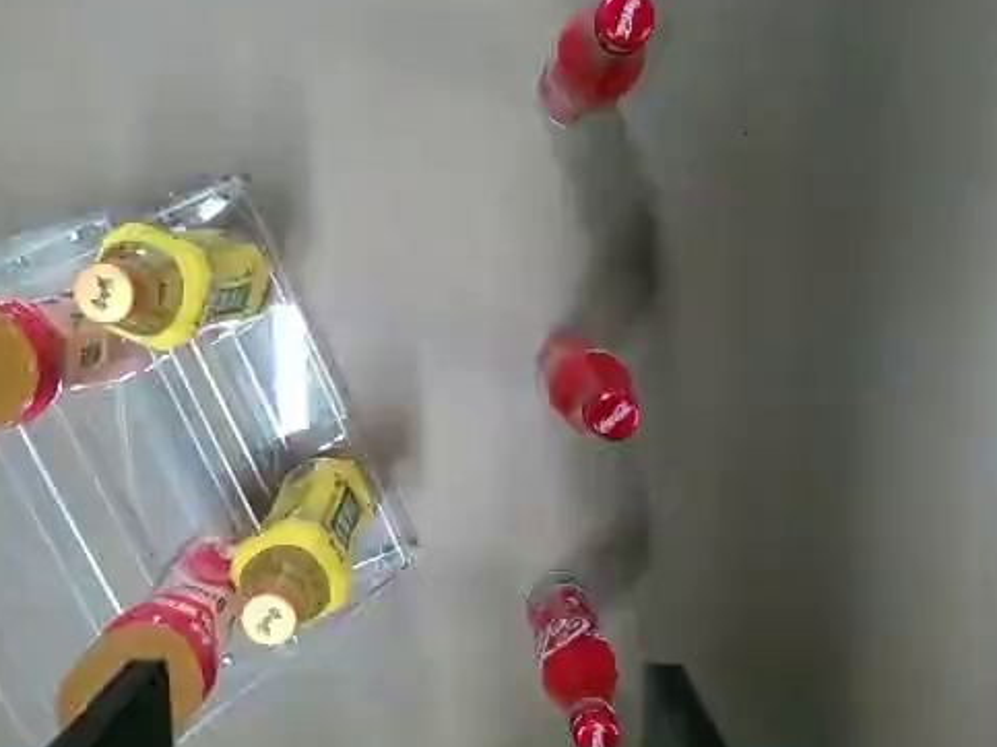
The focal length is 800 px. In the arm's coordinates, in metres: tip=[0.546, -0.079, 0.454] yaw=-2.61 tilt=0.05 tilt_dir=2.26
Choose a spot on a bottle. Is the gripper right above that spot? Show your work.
Bottle: pixel (595, 69)
Where the gripper would land: (447, 374)
Offset right in the picture ~ 0.082 m
Offset up in the picture ~ 0.184 m
Picture right, in the arm's axes = (cos(yaw), sin(yaw)) = (cos(-2.61), sin(-2.61)) = (-0.862, -0.507)
Picture up, in the arm's axes = (-sin(yaw), cos(yaw)) = (0.507, -0.862)
Move = offset right * picture right + offset up * picture up = 0.082 * (-0.862, -0.507) + 0.184 * (0.507, -0.862) = (0.023, -0.200) m
New position = tip + move = (0.546, -0.079) + (0.023, -0.200) = (0.569, -0.279) m
Length of the move = sqrt(0.023**2 + (-0.200)**2) = 0.201 m
Lined up (within 0.02 m)? 0.201 >= 0.02, so no
